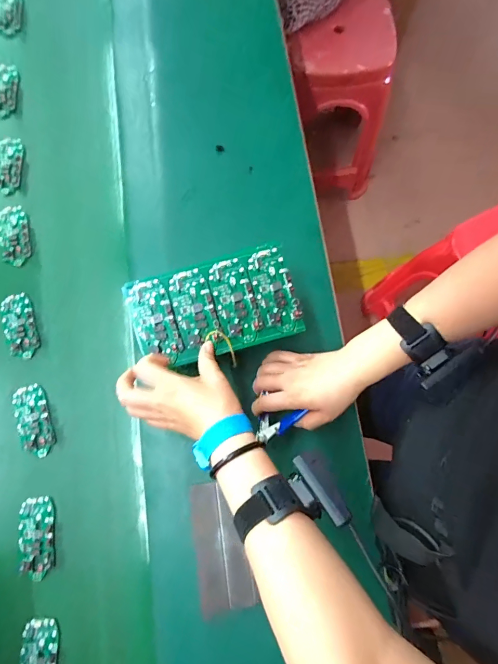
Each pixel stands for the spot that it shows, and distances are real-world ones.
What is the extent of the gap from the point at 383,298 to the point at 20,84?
3.223 ft

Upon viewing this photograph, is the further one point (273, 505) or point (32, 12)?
point (32, 12)

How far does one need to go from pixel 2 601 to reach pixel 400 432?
0.523 meters

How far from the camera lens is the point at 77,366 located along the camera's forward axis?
50.9 cm

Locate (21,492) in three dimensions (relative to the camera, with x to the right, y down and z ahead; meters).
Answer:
(-0.299, 0.211, 0.466)

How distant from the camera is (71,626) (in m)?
0.420

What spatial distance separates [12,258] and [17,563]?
0.417 meters

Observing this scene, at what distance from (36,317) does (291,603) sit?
1.579 feet

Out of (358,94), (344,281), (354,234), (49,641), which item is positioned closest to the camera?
(49,641)

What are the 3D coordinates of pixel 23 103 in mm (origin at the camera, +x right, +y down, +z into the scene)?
(-363, -365, 610)

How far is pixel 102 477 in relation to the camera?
471 millimetres

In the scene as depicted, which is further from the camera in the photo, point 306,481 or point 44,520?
point 44,520

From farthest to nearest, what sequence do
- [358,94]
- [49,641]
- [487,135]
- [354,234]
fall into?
1. [487,135]
2. [354,234]
3. [358,94]
4. [49,641]

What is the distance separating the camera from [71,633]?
416 millimetres

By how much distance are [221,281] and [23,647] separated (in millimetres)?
496

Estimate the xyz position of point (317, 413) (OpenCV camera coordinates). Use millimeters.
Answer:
(81, 97, 434)

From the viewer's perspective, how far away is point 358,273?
1.257m

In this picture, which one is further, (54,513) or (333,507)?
(54,513)

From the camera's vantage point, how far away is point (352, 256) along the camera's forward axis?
1459 millimetres

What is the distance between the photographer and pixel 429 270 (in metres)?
0.913

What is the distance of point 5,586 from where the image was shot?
0.432m

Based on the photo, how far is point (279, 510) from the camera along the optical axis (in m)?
0.290

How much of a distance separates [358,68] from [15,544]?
1172mm
